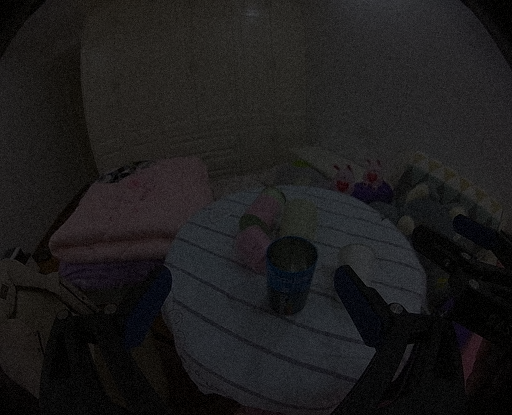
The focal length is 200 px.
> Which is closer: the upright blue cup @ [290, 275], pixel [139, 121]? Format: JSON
{"estimate": "upright blue cup @ [290, 275]"}
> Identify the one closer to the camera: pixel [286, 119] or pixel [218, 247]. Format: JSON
{"estimate": "pixel [218, 247]"}
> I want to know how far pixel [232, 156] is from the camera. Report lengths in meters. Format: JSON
{"estimate_m": 2.05}
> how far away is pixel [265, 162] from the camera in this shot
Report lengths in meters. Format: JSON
{"estimate_m": 2.20}
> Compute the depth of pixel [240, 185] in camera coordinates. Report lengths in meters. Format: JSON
{"estimate_m": 1.59}
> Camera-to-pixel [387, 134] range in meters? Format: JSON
{"estimate_m": 1.07}
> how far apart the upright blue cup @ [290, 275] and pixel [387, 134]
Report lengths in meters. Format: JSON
{"estimate_m": 1.38}
